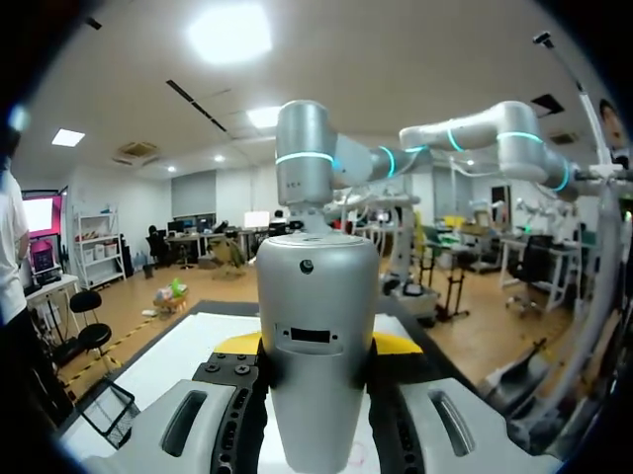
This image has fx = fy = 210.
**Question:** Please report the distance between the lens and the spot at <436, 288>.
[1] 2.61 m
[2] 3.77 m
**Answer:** [1]

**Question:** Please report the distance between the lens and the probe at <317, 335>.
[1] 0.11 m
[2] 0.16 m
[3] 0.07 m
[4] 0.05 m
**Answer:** [3]

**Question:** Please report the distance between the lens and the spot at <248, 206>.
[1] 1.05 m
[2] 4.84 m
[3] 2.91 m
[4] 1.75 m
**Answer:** [2]

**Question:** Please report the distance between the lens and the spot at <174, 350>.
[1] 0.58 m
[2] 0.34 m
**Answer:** [2]

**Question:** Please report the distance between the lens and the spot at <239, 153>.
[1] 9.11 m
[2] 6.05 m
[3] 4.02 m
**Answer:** [3]

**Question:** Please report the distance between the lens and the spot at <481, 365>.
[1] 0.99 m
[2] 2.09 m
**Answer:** [1]

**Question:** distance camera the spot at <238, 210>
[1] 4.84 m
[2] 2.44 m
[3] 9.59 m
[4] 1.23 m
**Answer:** [1]

